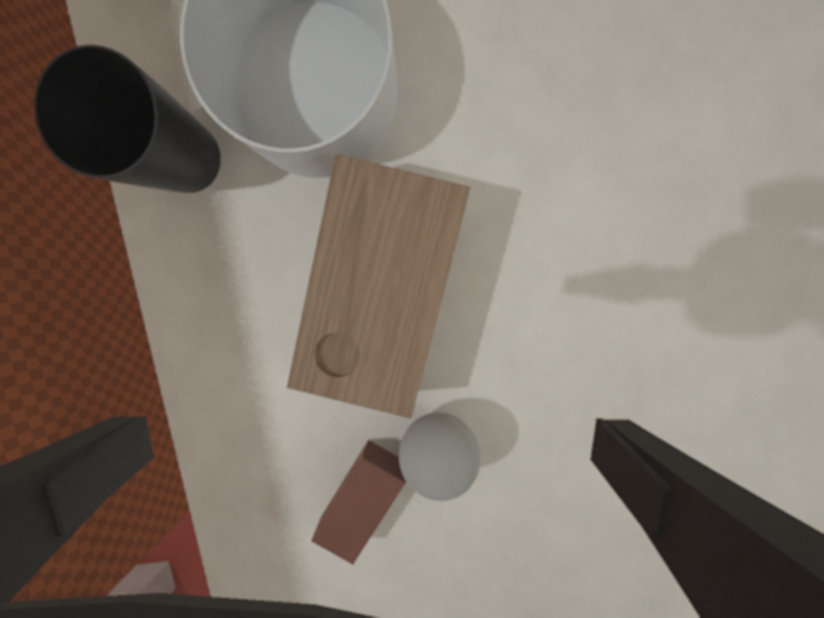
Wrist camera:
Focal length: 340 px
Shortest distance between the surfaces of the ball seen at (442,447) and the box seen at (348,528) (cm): 0.5
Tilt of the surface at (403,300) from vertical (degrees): 90
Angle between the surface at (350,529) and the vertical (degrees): 90
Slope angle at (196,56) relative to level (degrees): 90
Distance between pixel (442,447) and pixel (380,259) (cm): 14.1
